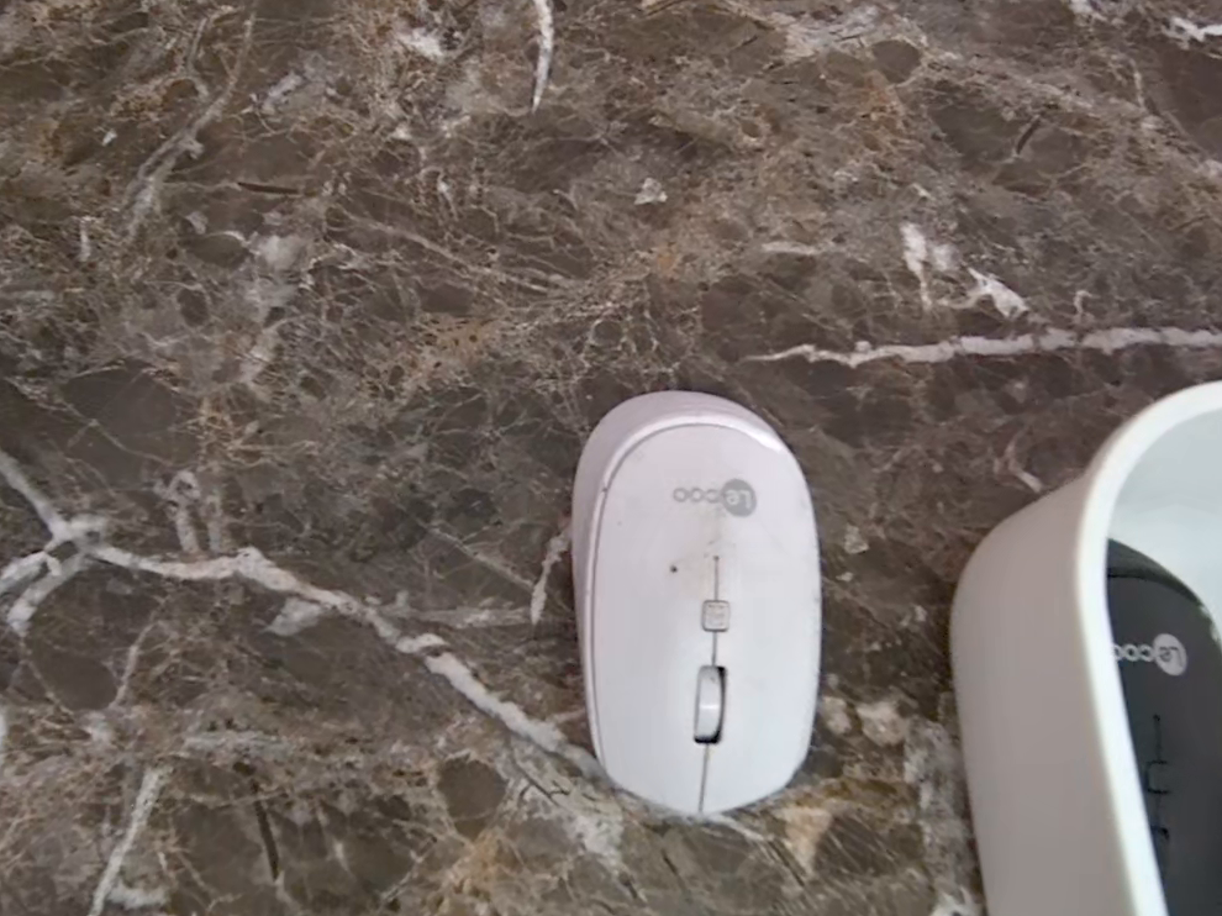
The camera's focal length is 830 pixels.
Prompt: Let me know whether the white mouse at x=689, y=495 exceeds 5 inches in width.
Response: no

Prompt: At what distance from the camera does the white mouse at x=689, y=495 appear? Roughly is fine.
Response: roughly 19 centimeters

